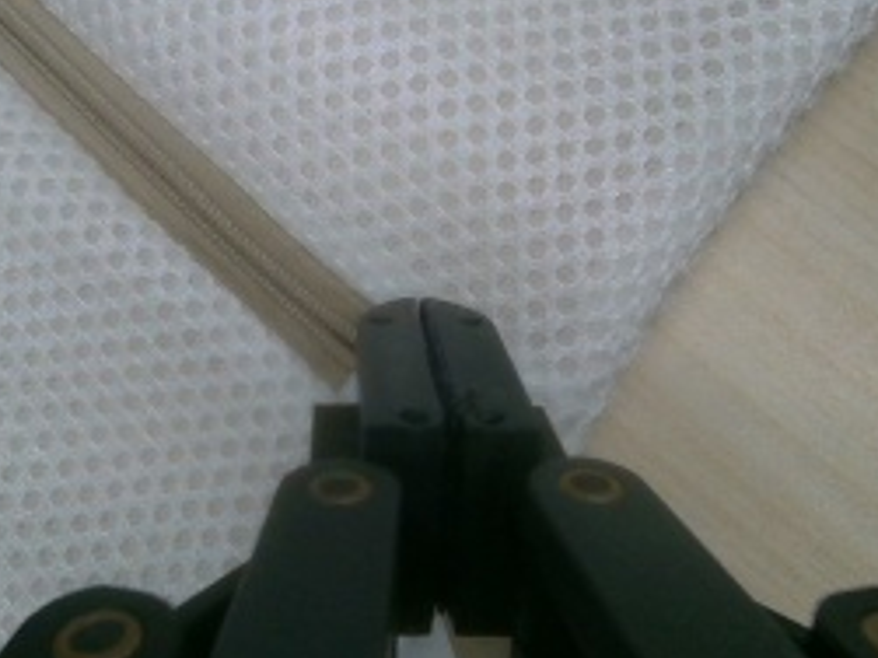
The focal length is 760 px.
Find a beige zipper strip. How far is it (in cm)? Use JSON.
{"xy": [218, 222], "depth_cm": 10.0}
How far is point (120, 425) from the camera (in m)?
0.097
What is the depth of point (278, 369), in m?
0.096
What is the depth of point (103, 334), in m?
0.099
